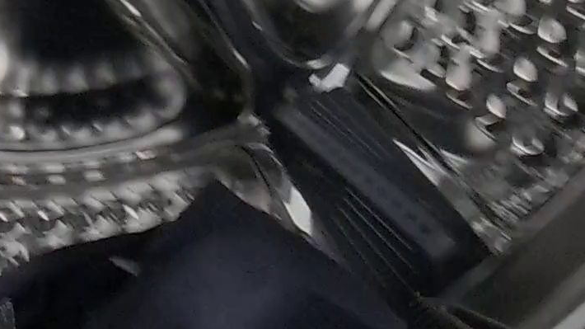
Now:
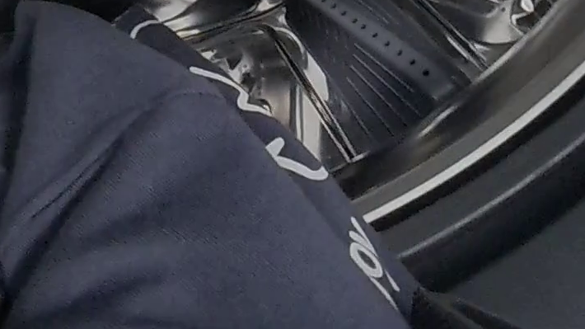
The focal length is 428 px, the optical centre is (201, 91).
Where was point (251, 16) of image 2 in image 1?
[228, 135]
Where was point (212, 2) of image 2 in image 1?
[188, 119]
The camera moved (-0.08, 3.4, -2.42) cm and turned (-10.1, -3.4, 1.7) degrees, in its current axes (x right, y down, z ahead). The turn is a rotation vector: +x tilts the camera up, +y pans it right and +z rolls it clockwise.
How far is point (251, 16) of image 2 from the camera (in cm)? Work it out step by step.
Same point in image 1: (228, 135)
Lens distortion: small
Without the rotation = (228, 135) rotated by (10.1, 3.4, -1.7) degrees = (254, 58)
Shift in y = 58 - 16 = 42 px
Pixels from centre = 58 - 91 = -33 px
Depth = (focal length * move down - pixels from centre * move ahead) / shift = (428 * 3.4 - (-33) * (-2.42)) / 42 = (1455.2 - 79.86) / 42 = 1375.34 / 42 = 32.7 cm
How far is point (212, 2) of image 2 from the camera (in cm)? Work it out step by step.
Same point in image 1: (188, 119)
Lens distortion: small
Without the rotation = (188, 119) rotated by (10.1, 3.4, -1.7) degrees = (213, 43)
Shift in y = 43 - 2 = 41 px
Pixels from centre = 43 - 91 = -48 px
Depth = (focal length * move down - pixels from centre * move ahead) / shift = (428 * 3.4 - (-48) * (-2.42)) / 41 = (1455.2 - 116.16) / 41 = 1339.04 / 41 = 32.7 cm
